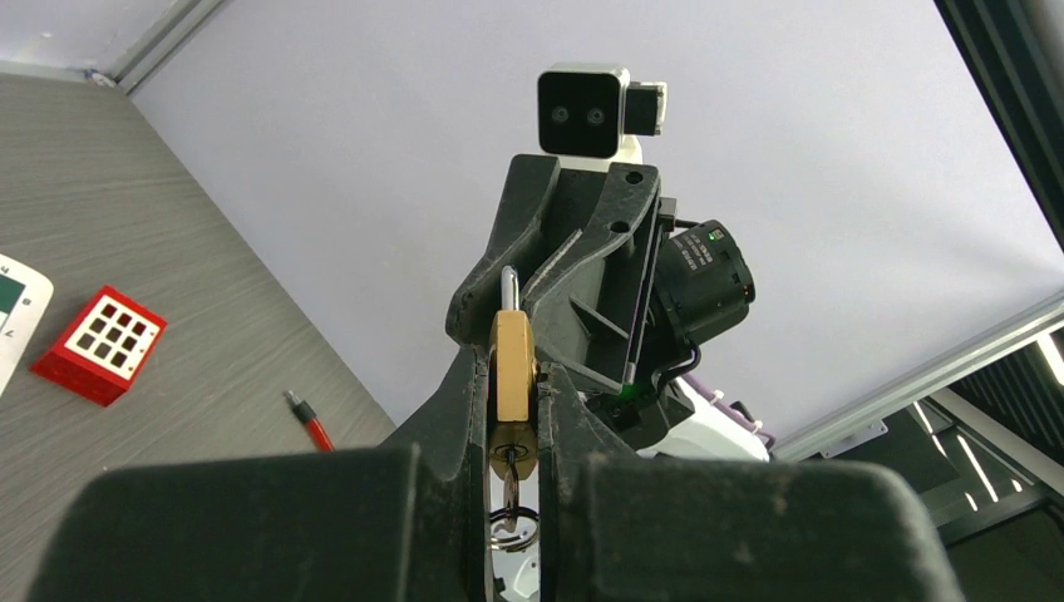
The length of the red block at (x=94, y=360) is what? Roughly is fine. Write numbers in words. Four inches.
